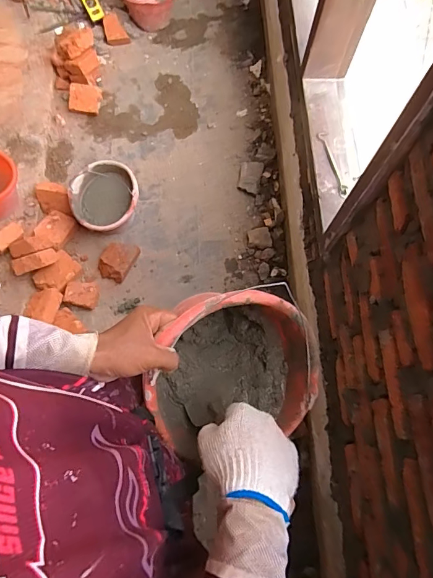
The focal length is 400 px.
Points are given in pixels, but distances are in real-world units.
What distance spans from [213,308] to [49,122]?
1.59m

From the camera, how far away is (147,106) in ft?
5.96

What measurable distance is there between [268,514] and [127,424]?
0.15 metres

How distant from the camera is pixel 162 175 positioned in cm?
166.4

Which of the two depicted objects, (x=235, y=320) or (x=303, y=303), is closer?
(x=235, y=320)

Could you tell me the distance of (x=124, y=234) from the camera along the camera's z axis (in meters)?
1.59

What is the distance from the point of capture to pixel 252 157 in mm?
1699

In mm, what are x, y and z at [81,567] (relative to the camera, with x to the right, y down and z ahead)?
(-71, 148, 212)

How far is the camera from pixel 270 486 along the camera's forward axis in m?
0.37

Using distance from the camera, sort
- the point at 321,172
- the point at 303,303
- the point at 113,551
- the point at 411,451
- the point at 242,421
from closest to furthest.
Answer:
the point at 113,551
the point at 242,421
the point at 411,451
the point at 321,172
the point at 303,303

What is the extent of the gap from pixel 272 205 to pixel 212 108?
0.58 metres

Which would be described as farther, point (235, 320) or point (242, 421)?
point (235, 320)

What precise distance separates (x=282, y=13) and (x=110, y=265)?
113.6 cm

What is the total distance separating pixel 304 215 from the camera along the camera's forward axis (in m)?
1.28

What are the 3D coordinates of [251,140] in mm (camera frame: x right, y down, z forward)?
(152, -645, 1735)

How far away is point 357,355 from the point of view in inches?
35.52

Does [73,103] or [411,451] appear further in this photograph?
[73,103]

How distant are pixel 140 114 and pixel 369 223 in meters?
1.35

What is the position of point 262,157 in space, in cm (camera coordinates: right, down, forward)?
(19.5, -55.5, 168.9)

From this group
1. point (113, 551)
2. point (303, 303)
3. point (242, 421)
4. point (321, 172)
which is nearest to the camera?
point (113, 551)

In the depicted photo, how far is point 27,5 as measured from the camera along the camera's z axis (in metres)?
1.95

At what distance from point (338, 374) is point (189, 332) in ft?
1.91

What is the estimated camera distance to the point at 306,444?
4.233 feet
